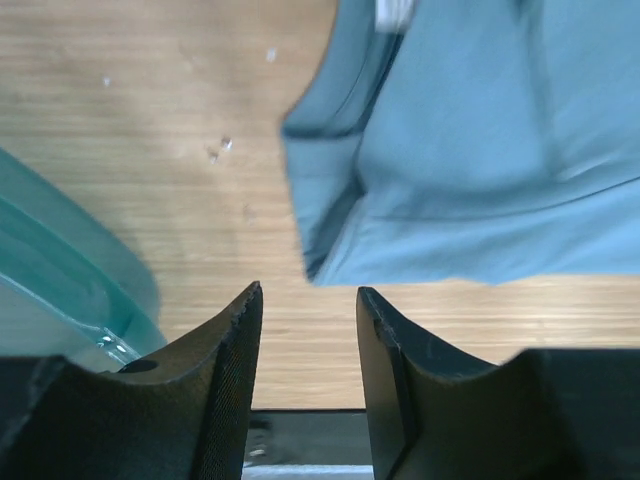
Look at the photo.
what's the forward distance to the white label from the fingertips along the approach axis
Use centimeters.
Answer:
8.5 centimeters.
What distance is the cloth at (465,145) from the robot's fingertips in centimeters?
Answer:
11.3 centimeters.
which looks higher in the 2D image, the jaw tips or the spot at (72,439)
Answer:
The jaw tips.
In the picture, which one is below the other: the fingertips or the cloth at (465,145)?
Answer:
The fingertips.
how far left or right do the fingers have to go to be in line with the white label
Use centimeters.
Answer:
Right: 3.3 centimeters.
